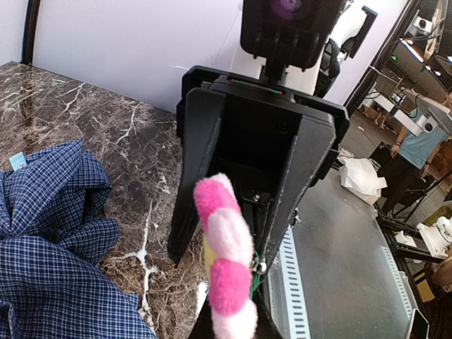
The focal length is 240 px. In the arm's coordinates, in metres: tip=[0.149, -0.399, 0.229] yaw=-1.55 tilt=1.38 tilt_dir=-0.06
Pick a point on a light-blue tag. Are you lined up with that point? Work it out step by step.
Light-blue tag: pixel (18, 160)
Spot straight below the gripper: (228, 296)
Error right in the picture ≈ -0.218 m
Error up in the picture ≈ 0.138 m
Picture right, in the arm's axes = (cos(yaw), sin(yaw)) = (cos(-1.55), sin(-1.55)) = (0.021, -1.000)
Picture up, in the arm's axes = (-sin(yaw), cos(yaw)) = (1.000, 0.021)
Move = error right · picture right + error up · picture up = -0.218 · (0.021, -1.000) + 0.138 · (1.000, 0.021) = (0.133, 0.221) m
Target = tip + move = (0.149, -0.399) + (0.133, 0.221) = (0.282, -0.178) m
Length of the move = √(0.133² + 0.221²) = 0.258 m
Lined up (within 0.02 m)? 0.258 ≥ 0.02, so no
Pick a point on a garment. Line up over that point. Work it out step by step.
Garment: pixel (55, 294)
Spot straight below the gripper: (228, 296)
Error right in the picture ≈ -0.112 m
Error up in the picture ≈ 0.025 m
Picture right, in the arm's axes = (cos(yaw), sin(yaw)) = (cos(-1.55), sin(-1.55)) = (0.021, -1.000)
Picture up, in the arm's axes = (-sin(yaw), cos(yaw)) = (1.000, 0.021)
Move = error right · picture right + error up · picture up = -0.112 · (0.021, -1.000) + 0.025 · (1.000, 0.021) = (0.023, 0.113) m
Target = tip + move = (0.149, -0.399) + (0.023, 0.113) = (0.172, -0.286) m
Length of the move = √(0.023² + 0.113²) = 0.115 m
Lined up before the move (within 0.02 m)? 0.115 ≥ 0.02, so no
